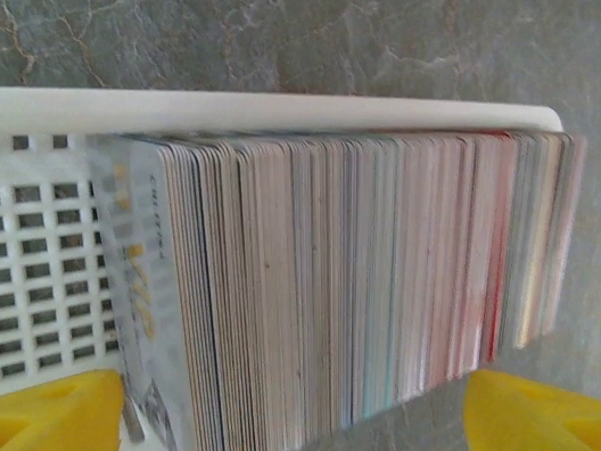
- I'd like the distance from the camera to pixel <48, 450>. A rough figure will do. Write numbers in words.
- seven centimetres
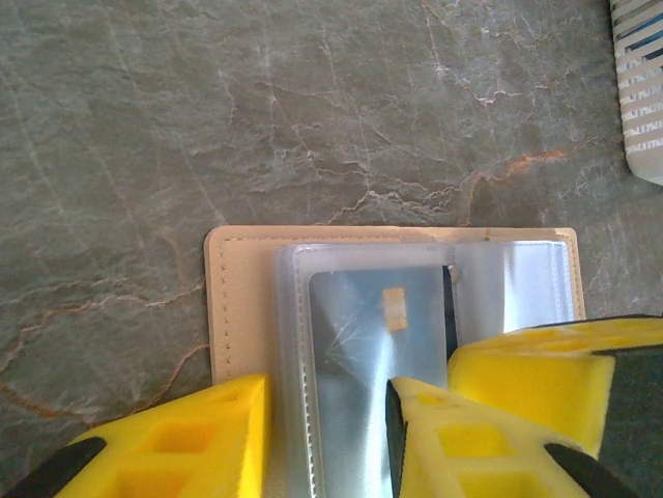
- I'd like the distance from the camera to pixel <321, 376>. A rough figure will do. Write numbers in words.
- ten centimetres
